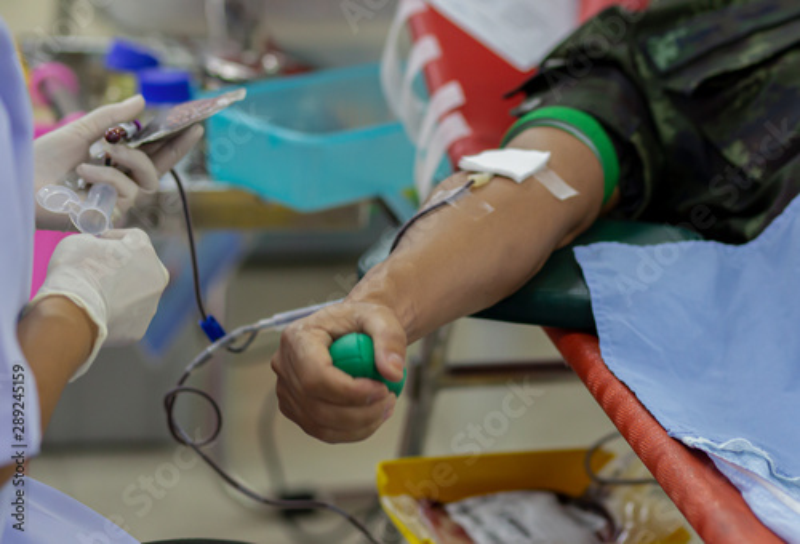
Where along the depth axis is the white medical tape on arm located at (519, 168), counting from the camera? A rough figure will do.
1.3m.
Along the viewing direction, how far away is the spot at pixel (104, 413)? A rough figure will do.
2.2m.
If you measured straight from the blue plastic tray located at (312, 141) to the white latex glove located at (130, 160) with a ruler, what would you get? A rough figure will do.
0.5m.
am i right that the blue plastic tray located at (312, 141) is further from camera than the white latex glove located at (130, 160)
Yes or no?
Yes.
The spot at pixel (700, 384) is how far from the camera? A rough figure will do.
1.2m.
